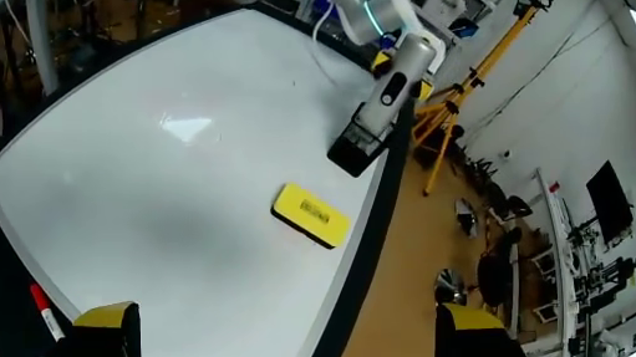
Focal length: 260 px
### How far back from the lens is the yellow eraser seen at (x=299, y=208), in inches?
14.4

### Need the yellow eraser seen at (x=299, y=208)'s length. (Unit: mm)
110

